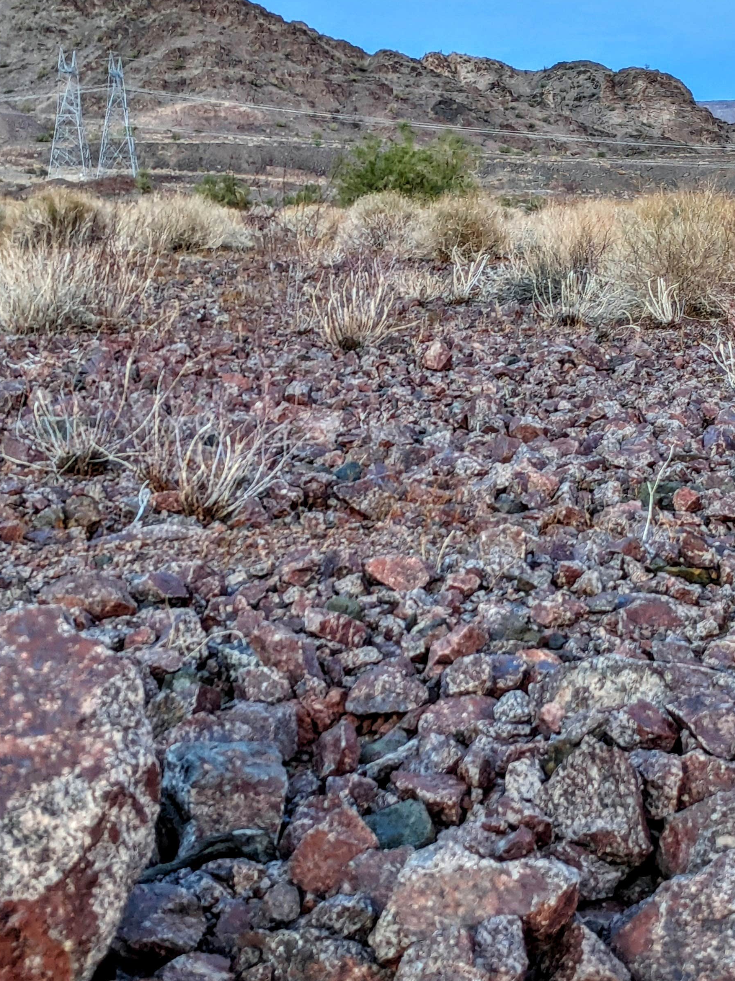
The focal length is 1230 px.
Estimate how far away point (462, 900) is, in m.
2.006
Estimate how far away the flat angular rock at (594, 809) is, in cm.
239.5
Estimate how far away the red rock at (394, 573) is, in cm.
364.5
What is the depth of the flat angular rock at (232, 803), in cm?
247.3
